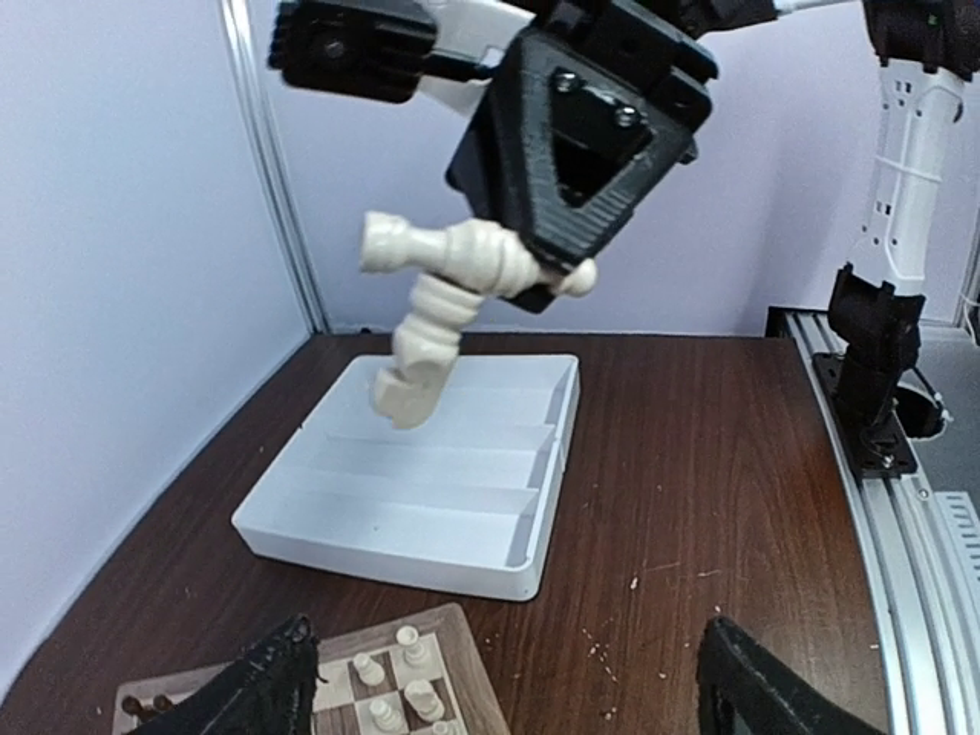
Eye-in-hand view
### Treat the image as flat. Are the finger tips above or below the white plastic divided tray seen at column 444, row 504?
Below.

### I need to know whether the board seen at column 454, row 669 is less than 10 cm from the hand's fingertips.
Nope.

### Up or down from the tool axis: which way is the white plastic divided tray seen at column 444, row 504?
Down.

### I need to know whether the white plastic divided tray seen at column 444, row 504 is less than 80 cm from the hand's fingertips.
Yep.

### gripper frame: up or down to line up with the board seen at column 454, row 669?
Down.

